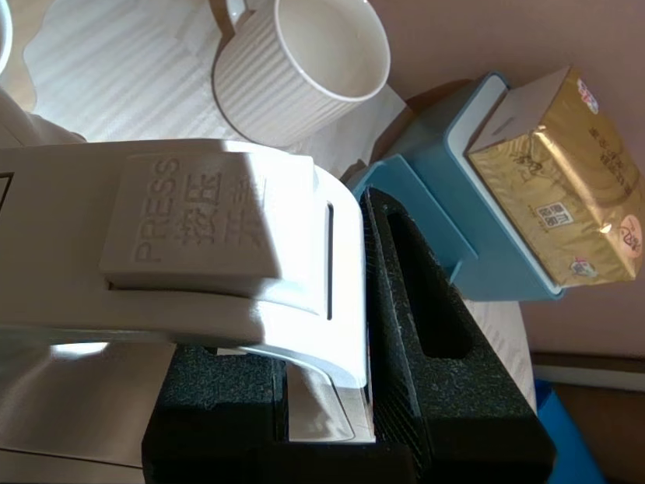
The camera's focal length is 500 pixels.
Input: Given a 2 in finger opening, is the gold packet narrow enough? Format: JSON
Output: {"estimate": false}
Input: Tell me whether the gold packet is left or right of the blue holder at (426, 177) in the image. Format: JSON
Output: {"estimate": "right"}
